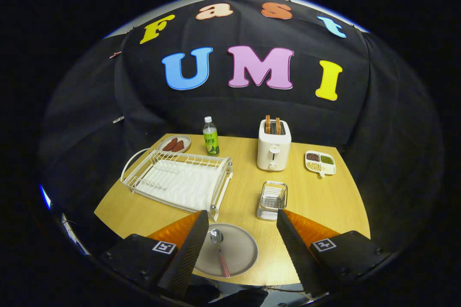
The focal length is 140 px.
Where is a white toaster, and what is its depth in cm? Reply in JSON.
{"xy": [274, 146], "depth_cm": 48.7}
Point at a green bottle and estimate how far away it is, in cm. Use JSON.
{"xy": [210, 137], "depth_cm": 57.4}
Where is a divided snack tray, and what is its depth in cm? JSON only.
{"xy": [320, 162], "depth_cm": 57.6}
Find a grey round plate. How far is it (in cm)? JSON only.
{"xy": [235, 249], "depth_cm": 29.6}
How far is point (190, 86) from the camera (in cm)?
66.1
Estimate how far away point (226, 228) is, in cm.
34.6
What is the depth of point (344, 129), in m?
0.75
